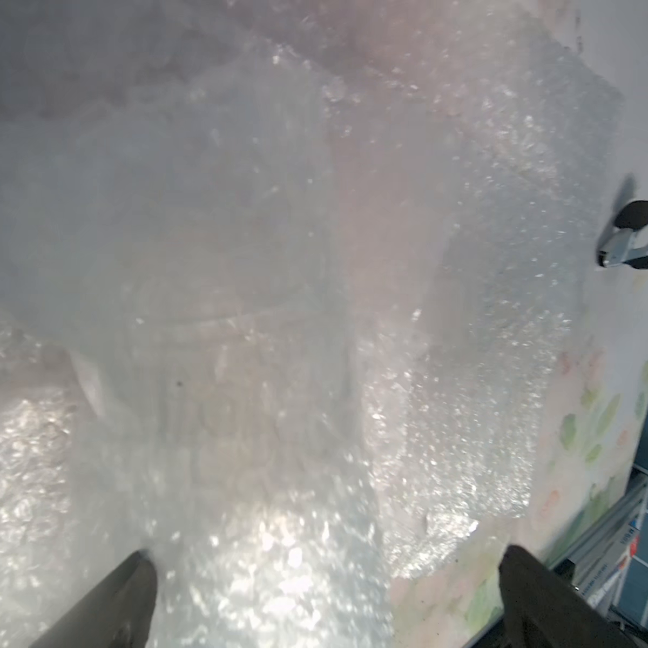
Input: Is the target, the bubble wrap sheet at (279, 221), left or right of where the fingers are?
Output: left
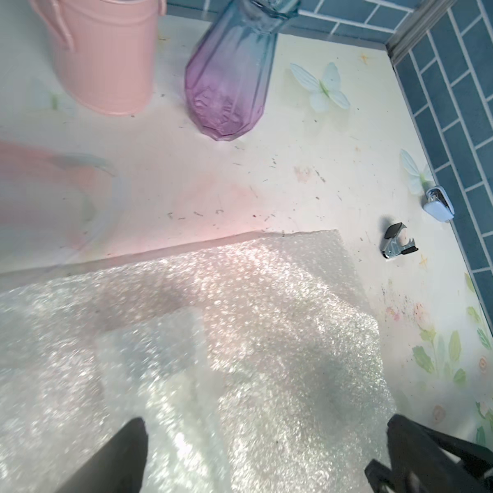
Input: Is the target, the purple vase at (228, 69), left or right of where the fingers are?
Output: left
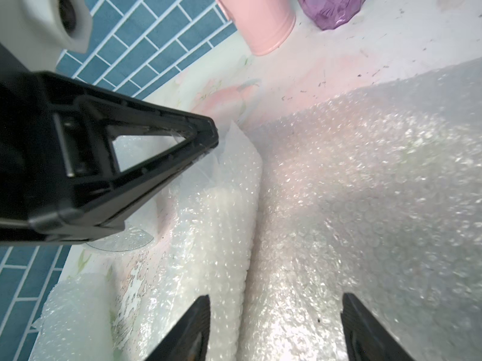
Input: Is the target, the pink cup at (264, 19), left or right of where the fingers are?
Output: left
